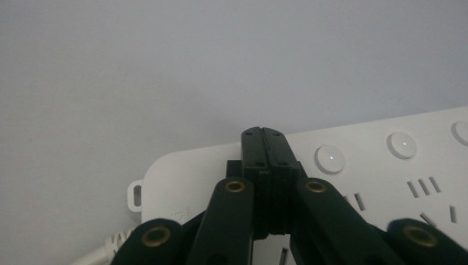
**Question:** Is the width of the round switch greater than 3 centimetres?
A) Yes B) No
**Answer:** B) No

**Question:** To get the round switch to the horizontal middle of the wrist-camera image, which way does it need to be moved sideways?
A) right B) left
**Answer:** B) left

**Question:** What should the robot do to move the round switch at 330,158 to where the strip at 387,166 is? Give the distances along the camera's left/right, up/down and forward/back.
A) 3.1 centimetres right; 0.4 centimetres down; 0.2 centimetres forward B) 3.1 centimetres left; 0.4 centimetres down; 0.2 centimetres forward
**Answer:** A) 3.1 centimetres right; 0.4 centimetres down; 0.2 centimetres forward

